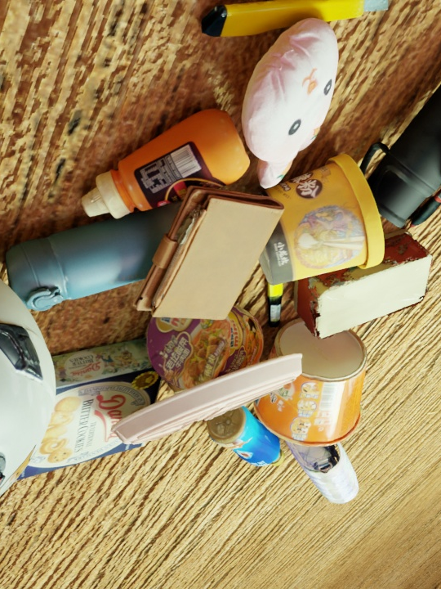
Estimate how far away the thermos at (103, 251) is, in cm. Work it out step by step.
Opposite edges: (6, 267), (173, 221)
Actual span across the view ≈ 16.1 cm
Span in the image = √((173 - 6)² + (267 - 221)²) = 173 px
Focal length ≈ 750 px
Depth = focal length × actual span / span in the image = 750 × 16.1 / 173 = 69.8 cm
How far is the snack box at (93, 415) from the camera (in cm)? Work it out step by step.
Opposite edges: (142, 339), (21, 477)
Actual span across the view ≈ 21.4 cm
Span in the image = √((142 - 21)² + (477 - 339)²) = 184 px
Depth = focal length × actual span / span in the image = 750 × 21.4 / 184 = 87.2 cm
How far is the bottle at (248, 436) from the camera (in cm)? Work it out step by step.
Opposite edges: (221, 414), (273, 464)
Actual span across the view ≈ 10.8 cm
Span in the image = √((273 - 221)² + (464 - 414)²) = 72 px
Depth = focal length × actual span / span in the image = 750 × 10.8 / 72 = 112.5 cm
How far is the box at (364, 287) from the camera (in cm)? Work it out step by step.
Opposite edges: (301, 319), (430, 256)
Actual span across the view ≈ 17.7 cm
Span in the image = √((430 - 301)² + (319 - 256)²) = 144 px
Depth = focal length × actual span / span in the image = 750 × 17.7 / 144 = 92.2 cm
